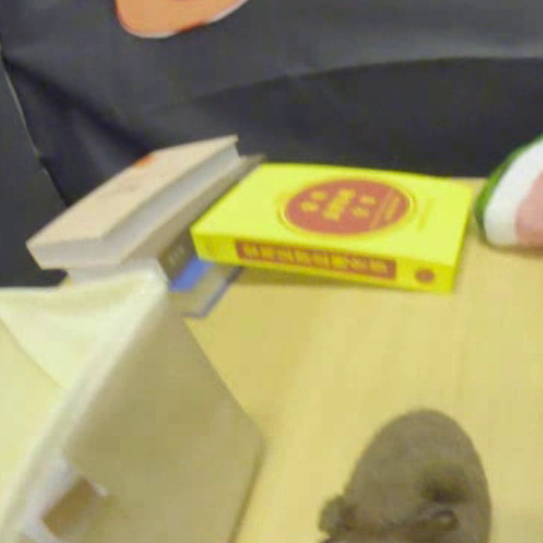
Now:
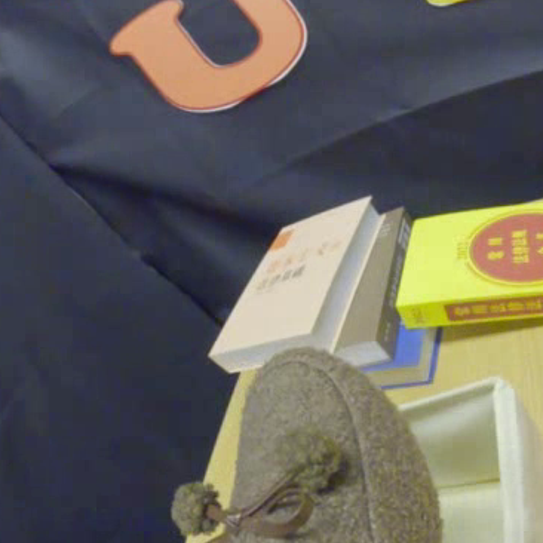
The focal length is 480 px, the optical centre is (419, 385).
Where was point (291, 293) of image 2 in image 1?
[115, 203]
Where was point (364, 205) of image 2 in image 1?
[226, 143]
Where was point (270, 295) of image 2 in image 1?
[100, 203]
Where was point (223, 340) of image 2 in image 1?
[41, 234]
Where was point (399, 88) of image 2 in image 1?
[319, 46]
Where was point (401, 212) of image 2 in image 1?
[260, 158]
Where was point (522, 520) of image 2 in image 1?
[85, 415]
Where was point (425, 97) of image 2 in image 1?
[338, 59]
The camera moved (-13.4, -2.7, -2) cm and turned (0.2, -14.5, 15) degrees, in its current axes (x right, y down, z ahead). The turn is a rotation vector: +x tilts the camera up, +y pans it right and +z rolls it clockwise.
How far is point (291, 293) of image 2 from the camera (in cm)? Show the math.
In image 1: (115, 203)
Lens distortion: too large to triangulate
Depth ≈ 53.8 cm
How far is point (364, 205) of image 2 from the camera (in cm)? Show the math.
In image 1: (226, 143)
Lens distortion: too large to triangulate
Depth ≈ 62.1 cm
